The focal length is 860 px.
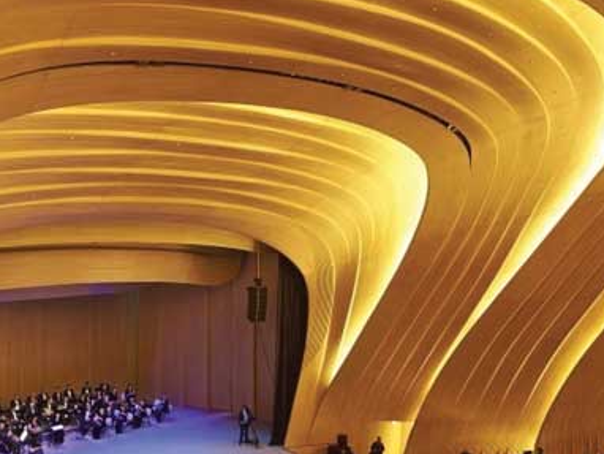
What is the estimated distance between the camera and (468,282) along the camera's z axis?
16550mm

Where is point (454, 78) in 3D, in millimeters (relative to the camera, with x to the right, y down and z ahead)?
(1881, -1833, 10643)

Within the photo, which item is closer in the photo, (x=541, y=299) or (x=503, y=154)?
(x=503, y=154)

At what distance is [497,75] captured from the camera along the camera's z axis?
418 inches

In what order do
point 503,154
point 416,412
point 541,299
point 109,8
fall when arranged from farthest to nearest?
point 416,412
point 541,299
point 503,154
point 109,8

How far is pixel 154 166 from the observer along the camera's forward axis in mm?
15133

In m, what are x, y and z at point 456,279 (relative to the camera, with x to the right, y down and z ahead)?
(2.96, 1.00, 16.55)

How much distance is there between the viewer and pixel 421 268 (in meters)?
16.6

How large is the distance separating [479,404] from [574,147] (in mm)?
7388

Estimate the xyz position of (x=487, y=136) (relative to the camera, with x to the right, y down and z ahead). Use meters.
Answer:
(2.79, -1.35, 12.96)

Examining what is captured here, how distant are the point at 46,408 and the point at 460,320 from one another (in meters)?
11.5

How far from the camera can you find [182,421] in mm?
24085

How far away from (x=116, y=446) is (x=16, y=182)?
9049 millimetres

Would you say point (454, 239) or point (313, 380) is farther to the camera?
point (313, 380)

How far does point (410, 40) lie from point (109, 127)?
17.4 ft

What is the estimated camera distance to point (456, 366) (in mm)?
17629

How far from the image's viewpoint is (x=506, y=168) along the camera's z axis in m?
13.8

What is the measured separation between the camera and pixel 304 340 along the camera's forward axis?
22.3 m

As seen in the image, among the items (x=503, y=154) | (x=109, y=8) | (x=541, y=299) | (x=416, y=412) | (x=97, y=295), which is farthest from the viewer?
(x=97, y=295)

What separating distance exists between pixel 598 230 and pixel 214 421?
1351cm

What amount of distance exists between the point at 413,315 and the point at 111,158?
7022 mm

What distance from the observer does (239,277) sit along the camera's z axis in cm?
2444

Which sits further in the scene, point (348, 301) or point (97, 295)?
point (97, 295)
